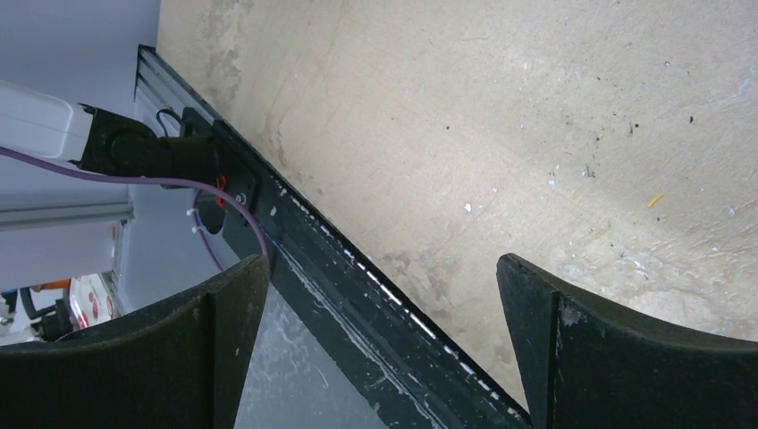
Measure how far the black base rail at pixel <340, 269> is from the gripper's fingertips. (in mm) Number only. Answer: 230
